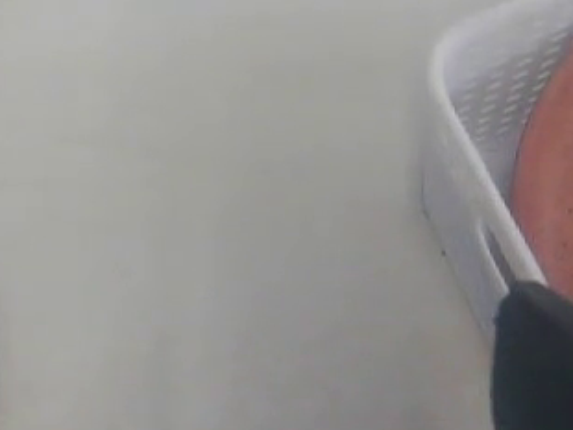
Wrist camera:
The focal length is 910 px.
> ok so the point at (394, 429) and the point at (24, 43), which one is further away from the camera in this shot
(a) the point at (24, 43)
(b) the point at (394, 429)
a
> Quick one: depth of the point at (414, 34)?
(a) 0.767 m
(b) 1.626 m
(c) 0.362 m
c
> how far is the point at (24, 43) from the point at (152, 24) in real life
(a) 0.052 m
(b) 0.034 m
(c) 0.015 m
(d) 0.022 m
a
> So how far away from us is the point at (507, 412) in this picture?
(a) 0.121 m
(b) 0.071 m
a
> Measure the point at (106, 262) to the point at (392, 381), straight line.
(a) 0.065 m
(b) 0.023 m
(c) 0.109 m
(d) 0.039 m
c
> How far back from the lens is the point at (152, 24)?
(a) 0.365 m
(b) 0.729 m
a
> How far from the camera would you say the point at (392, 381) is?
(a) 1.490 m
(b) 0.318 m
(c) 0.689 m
b
